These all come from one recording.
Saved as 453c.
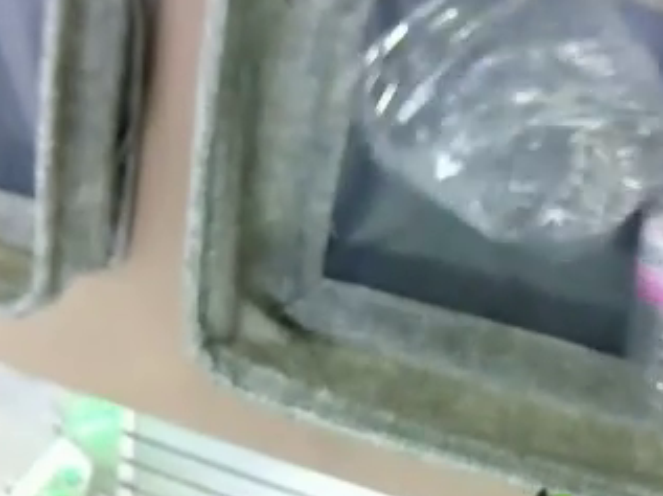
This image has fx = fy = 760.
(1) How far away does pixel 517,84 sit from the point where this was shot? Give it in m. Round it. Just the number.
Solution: 0.30
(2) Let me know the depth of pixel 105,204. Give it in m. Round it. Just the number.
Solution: 0.35
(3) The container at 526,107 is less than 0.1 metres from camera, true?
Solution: Nope.
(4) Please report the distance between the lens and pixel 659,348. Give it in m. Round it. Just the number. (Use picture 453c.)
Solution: 0.29
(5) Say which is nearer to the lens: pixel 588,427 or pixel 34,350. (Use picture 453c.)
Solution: pixel 588,427
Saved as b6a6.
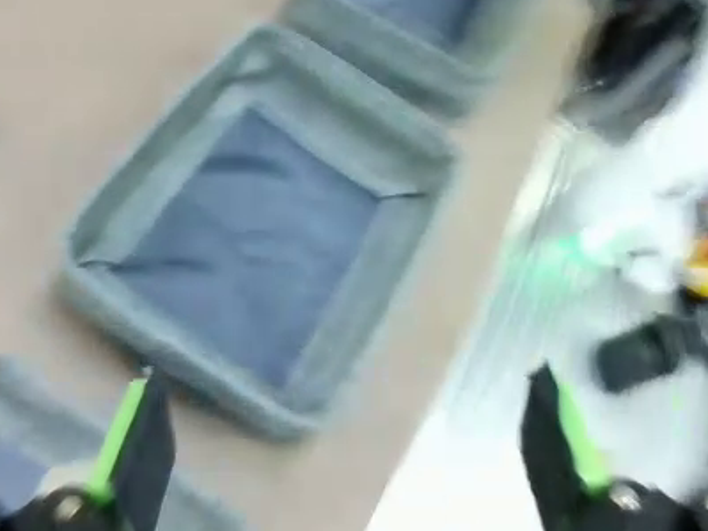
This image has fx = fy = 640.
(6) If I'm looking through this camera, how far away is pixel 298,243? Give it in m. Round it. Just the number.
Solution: 0.54
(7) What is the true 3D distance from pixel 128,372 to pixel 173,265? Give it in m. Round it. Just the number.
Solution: 0.09
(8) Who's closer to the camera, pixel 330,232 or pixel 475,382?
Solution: pixel 330,232
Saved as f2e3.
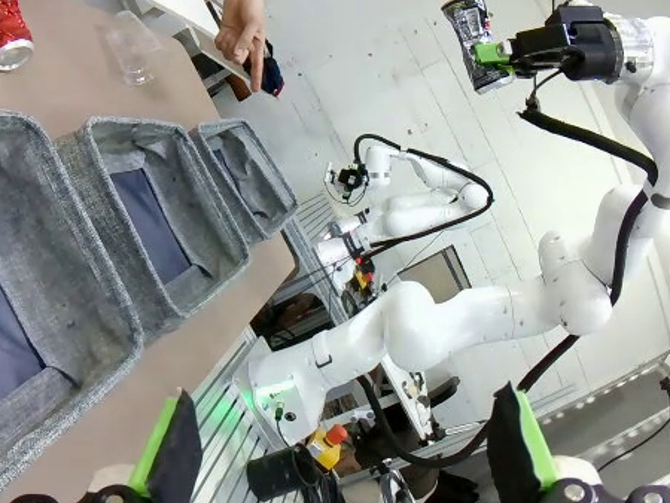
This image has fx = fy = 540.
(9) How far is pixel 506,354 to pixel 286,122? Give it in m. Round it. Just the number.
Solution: 2.32
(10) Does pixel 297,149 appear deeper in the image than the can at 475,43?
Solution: Yep.
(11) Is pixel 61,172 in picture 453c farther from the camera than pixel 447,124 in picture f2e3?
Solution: Nope.
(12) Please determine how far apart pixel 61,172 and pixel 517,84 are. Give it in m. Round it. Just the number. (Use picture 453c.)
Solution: 0.19
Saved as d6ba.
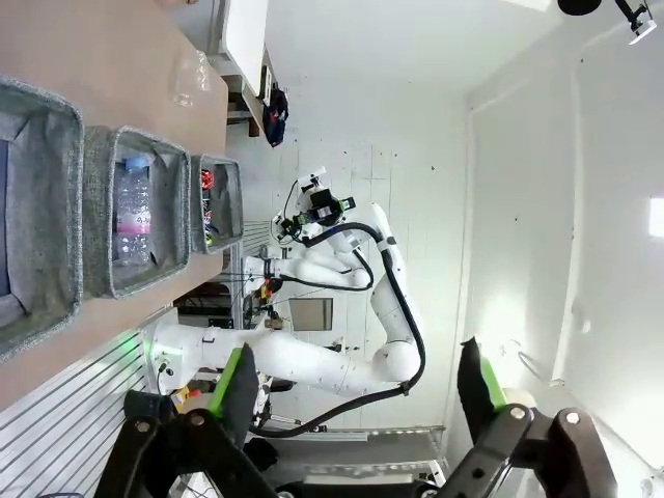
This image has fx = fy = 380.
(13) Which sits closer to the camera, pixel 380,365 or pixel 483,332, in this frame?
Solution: pixel 380,365
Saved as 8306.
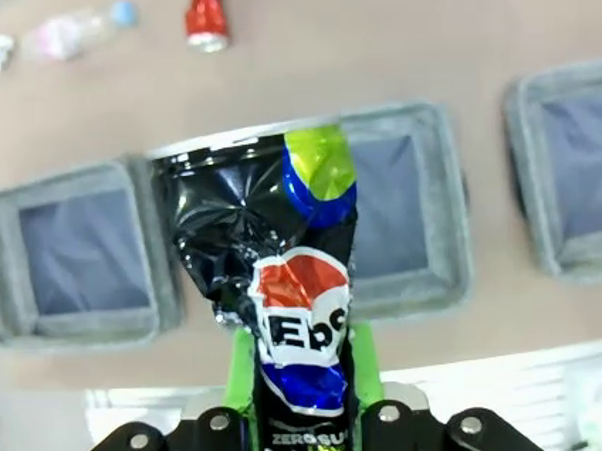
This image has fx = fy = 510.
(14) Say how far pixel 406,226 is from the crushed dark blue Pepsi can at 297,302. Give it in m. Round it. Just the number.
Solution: 0.48
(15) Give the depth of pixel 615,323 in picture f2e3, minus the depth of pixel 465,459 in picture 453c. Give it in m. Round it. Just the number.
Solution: 3.34
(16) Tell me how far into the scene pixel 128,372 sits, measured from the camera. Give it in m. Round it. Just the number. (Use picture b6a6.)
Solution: 0.45
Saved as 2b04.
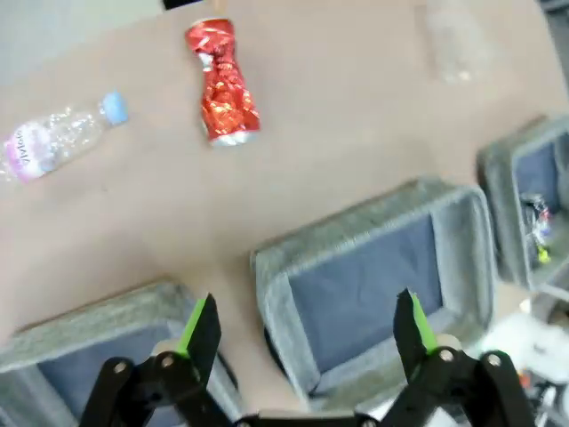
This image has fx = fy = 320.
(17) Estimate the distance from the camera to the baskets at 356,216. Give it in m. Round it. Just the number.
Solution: 0.34
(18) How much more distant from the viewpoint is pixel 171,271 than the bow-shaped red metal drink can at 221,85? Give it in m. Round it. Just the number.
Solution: 0.05
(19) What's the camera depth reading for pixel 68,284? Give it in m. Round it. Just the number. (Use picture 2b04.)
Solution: 0.30
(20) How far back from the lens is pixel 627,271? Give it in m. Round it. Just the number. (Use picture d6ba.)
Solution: 1.50
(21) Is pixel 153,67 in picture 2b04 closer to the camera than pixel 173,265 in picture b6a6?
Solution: Yep.
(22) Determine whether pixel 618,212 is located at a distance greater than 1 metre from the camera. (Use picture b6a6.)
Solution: Nope.
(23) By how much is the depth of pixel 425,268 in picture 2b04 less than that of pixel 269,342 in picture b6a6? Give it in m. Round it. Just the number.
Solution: 0.08
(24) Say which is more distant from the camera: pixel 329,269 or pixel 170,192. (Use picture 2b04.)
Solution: pixel 329,269
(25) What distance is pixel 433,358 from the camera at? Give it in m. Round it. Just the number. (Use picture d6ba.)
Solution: 3.80
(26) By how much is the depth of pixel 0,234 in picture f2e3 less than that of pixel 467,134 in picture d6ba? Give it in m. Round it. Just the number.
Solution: 3.14
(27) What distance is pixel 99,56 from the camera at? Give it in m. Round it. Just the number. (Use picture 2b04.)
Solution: 0.28
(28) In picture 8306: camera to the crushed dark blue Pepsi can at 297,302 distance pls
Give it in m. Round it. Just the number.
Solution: 0.12
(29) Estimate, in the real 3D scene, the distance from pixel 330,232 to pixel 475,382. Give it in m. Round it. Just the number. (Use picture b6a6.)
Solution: 0.28
